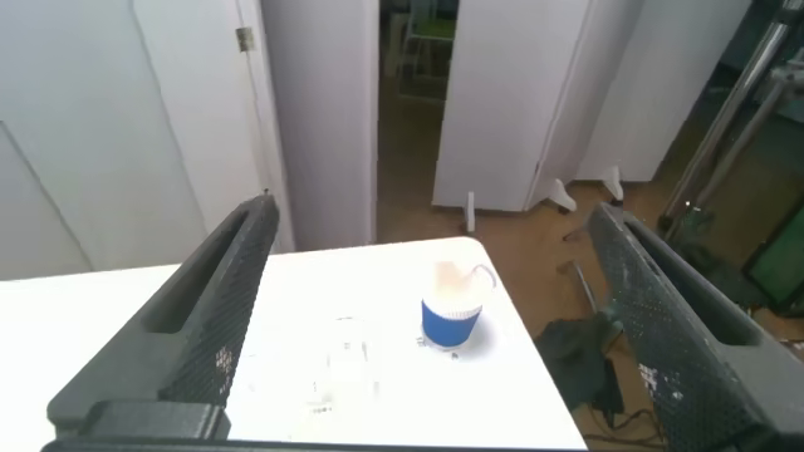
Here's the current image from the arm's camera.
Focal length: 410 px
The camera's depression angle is 41°.
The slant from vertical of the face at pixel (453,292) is 82°.
